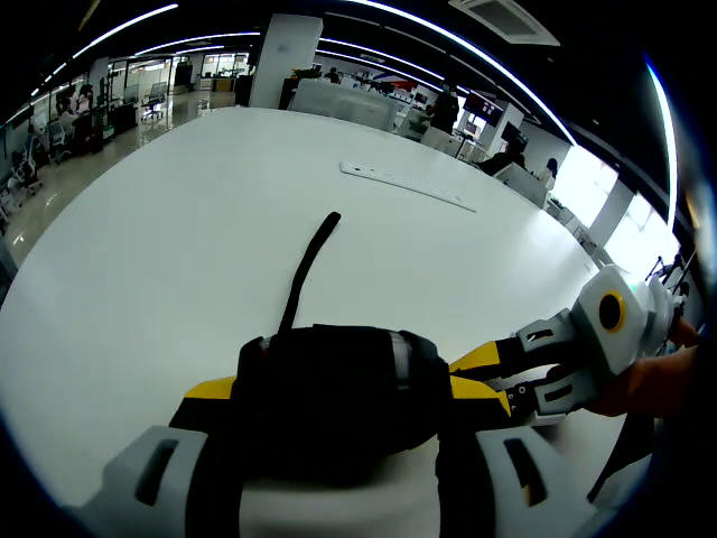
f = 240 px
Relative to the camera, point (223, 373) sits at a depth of 4.8 in.
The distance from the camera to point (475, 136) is 113.3 in.
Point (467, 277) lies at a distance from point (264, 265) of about 9.0 in.
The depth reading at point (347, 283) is 8.0 in.
